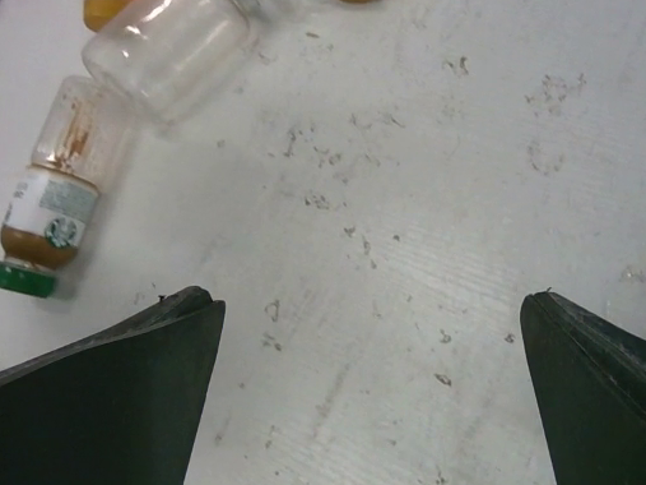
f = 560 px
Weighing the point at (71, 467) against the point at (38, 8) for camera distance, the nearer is the point at (71, 467).
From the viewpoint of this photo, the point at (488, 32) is 0.367 meters away.
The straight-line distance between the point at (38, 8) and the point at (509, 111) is 0.497 meters.
